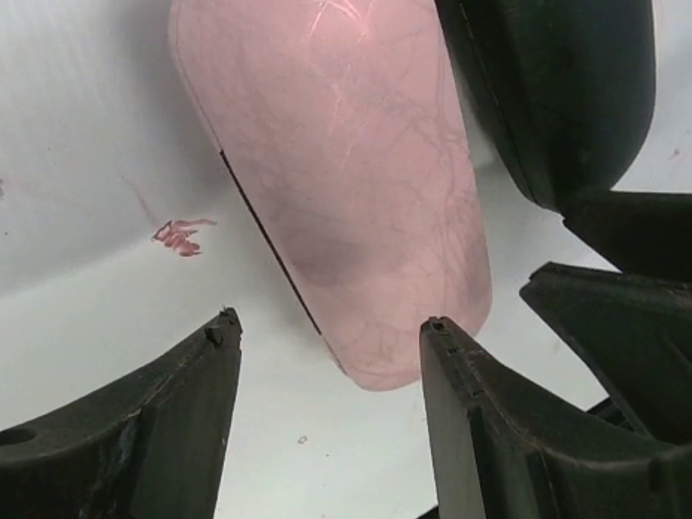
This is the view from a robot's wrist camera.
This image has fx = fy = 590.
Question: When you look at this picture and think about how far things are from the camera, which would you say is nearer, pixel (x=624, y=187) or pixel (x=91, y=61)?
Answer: Pixel (x=91, y=61).

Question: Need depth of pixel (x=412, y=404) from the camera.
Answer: Roughly 280 mm.

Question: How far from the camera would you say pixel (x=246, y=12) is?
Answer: Roughly 121 mm.

